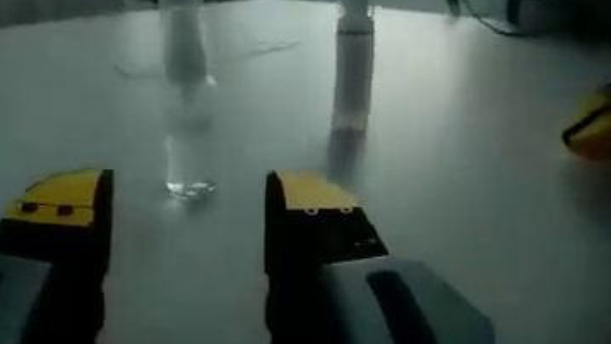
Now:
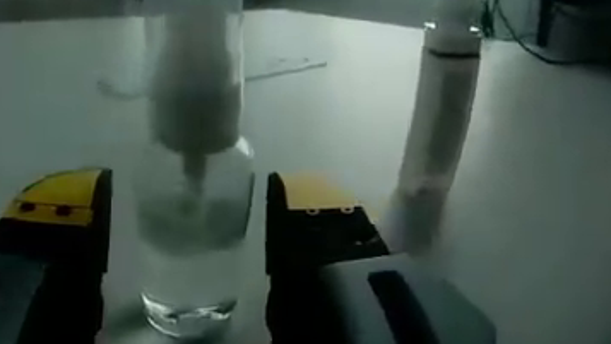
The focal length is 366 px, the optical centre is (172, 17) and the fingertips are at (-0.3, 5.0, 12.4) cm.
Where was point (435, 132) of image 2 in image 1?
[344, 89]
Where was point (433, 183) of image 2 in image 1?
[352, 125]
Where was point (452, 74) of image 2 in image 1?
[353, 48]
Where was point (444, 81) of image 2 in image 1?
[348, 53]
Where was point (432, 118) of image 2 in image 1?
[342, 79]
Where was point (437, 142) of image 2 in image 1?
[347, 96]
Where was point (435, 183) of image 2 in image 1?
[353, 125]
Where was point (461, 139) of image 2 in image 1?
[366, 94]
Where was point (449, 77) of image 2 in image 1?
[351, 51]
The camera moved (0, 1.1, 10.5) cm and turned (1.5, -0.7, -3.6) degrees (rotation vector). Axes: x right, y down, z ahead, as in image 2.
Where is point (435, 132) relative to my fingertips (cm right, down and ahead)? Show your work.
In image 1: (344, 89)
Lens distortion: too large to triangulate
Depth: about 13.7 cm
Right of the camera: about 12.8 cm
Down from the camera: about 5.6 cm
From the fingertips = (right, down, depth) - fingertips = (12.8, 5.6, 13.7) - (-0.3, 5.0, 12.4) = (13.1, 0.6, 1.3) cm
If I closed now, would that point be between the fingertips? no
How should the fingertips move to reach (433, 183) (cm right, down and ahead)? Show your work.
In image 1: (352, 125)
Lens distortion: too large to triangulate
Depth: about 13.7 cm
Right of the camera: about 13.4 cm
Down from the camera: about 8.5 cm
From the fingertips = (right, down, depth) - fingertips = (13.4, 8.5, 13.7) - (-0.3, 5.0, 12.4) = (13.7, 3.5, 1.3) cm
If I closed now, would that point be between the fingertips? no
